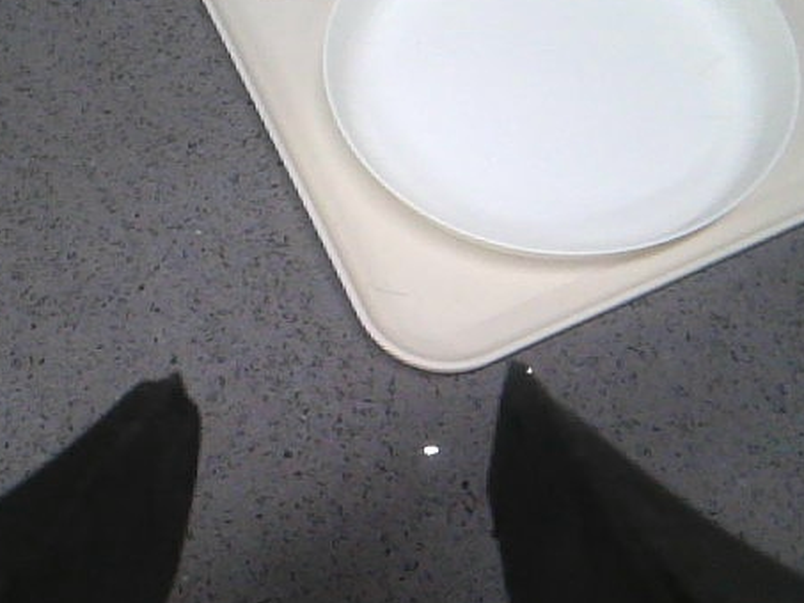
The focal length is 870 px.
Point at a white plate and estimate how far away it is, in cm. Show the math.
Pixel: (561, 71)
Edges: (323, 71), (797, 71)
Size in pixels = 797 − 323 = 474 px
True size ≈ 18.4 cm
Distance from the camera = focal length × true size / size in pixels = 870 × 18.4 / 474 = 33.8 cm
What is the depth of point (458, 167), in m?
0.343
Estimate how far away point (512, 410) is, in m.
0.117
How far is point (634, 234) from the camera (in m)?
0.321
